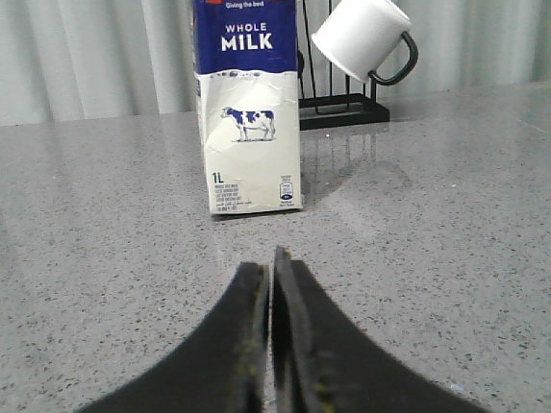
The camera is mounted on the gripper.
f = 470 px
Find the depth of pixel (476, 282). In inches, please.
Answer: 10.7 in
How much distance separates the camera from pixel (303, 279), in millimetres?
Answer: 108 mm
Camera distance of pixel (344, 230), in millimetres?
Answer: 343 mm
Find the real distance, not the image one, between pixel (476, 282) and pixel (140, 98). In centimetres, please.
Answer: 62.3 cm
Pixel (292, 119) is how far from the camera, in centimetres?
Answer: 34.3 cm
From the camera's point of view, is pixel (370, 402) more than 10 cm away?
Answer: no
